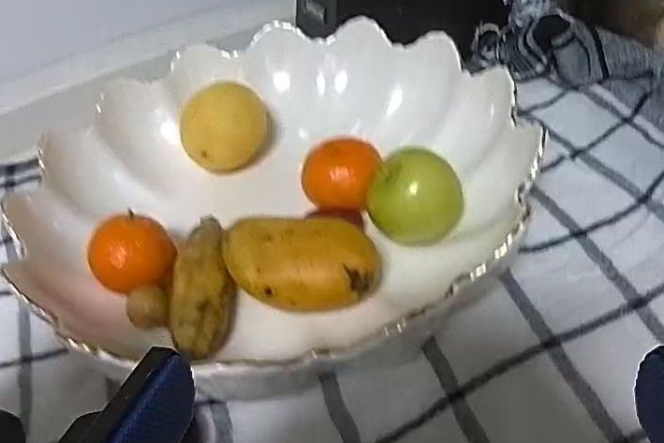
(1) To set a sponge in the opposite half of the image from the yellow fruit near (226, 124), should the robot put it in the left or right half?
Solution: Right
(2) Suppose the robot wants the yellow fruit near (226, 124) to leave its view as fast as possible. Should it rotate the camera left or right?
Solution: Right
